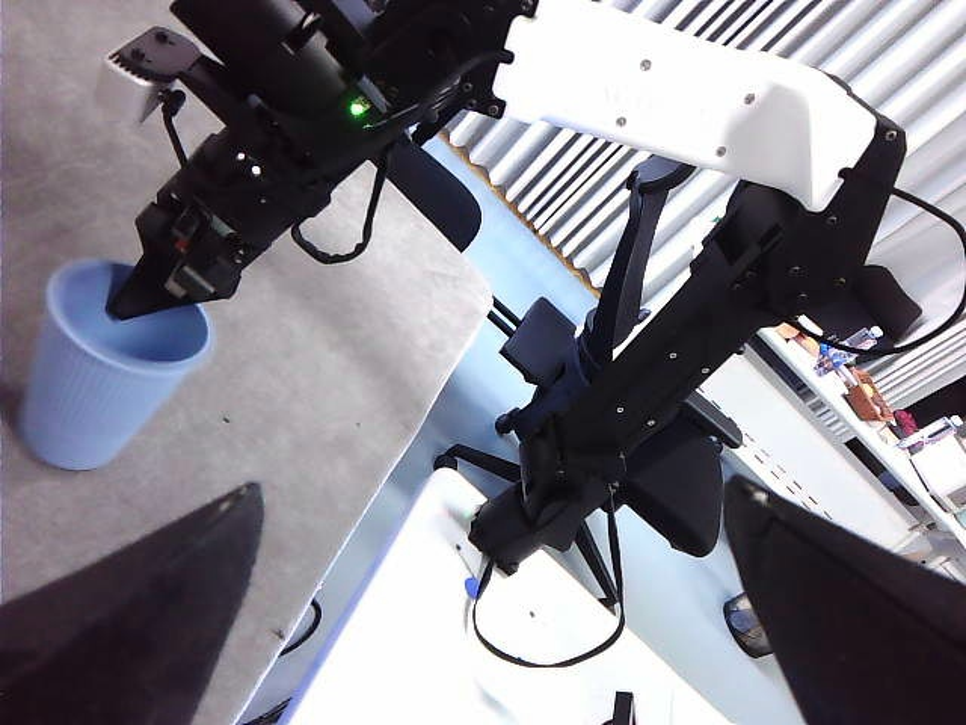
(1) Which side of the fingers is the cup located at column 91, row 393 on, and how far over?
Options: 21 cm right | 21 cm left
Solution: 21 cm left
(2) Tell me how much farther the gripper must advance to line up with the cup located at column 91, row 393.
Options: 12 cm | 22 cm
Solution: 22 cm
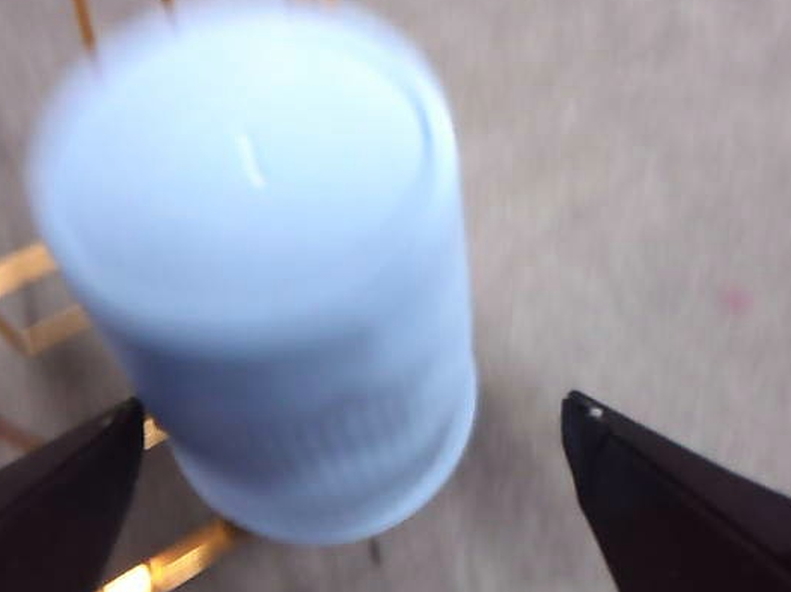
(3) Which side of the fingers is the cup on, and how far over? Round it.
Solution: 1 cm left
